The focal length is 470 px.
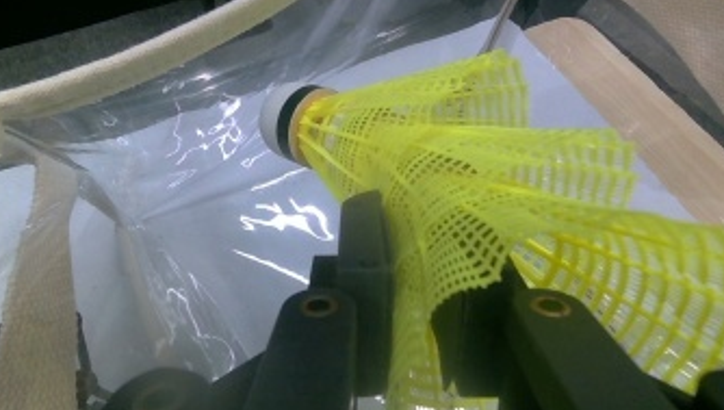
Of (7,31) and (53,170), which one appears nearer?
(53,170)

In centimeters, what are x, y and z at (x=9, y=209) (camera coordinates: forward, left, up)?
(28.6, 21.5, -0.3)

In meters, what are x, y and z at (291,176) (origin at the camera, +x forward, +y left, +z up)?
(0.315, 0.047, 0.019)

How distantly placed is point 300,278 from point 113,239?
0.375 feet

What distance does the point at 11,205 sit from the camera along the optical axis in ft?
0.94

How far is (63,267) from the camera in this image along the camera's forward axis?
14.2 cm

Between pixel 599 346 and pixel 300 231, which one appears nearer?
pixel 599 346

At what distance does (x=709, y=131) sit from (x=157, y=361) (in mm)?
452

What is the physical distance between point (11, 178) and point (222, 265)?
0.15 m

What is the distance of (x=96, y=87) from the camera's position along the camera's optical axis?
8.2cm

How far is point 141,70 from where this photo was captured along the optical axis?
0.09m

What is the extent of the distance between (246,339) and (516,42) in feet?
1.07

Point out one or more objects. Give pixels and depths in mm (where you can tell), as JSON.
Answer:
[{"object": "shuttlecock", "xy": [469, 148]}, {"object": "bag", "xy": [187, 183], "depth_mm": 306}]

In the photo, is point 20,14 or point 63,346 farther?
point 20,14

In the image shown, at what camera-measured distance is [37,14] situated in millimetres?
916

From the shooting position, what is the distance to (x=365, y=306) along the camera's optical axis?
0.08 metres

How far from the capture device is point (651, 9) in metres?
0.19

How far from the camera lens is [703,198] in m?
0.35
